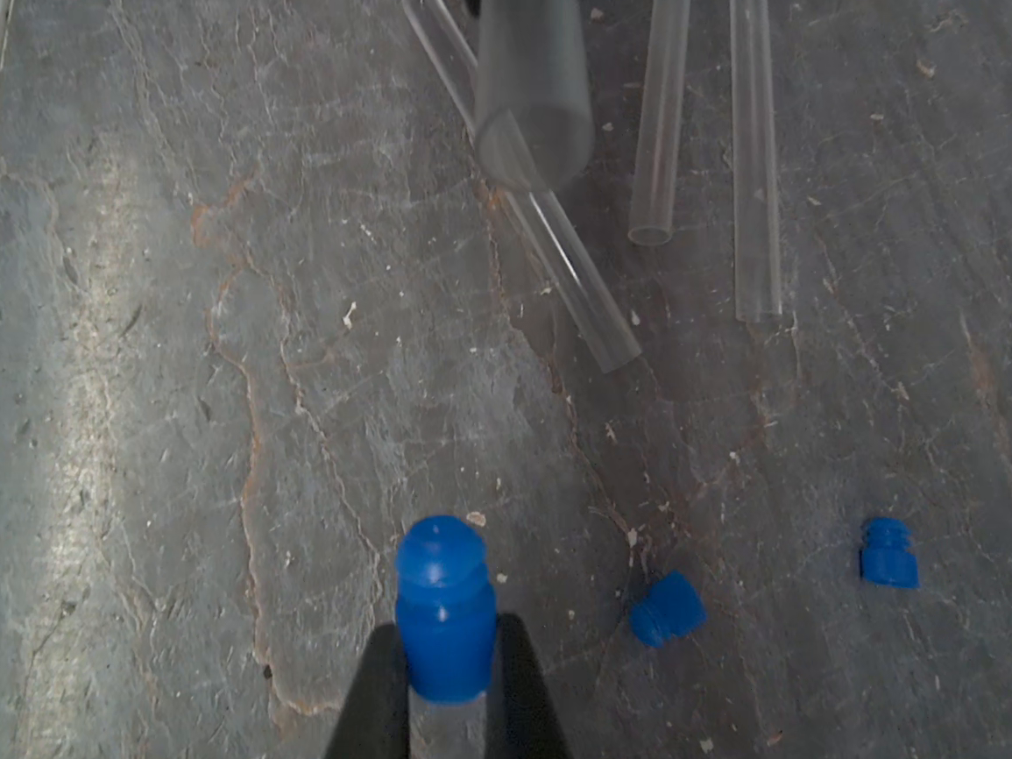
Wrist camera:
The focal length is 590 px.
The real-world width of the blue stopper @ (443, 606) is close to 1.5 centimetres.
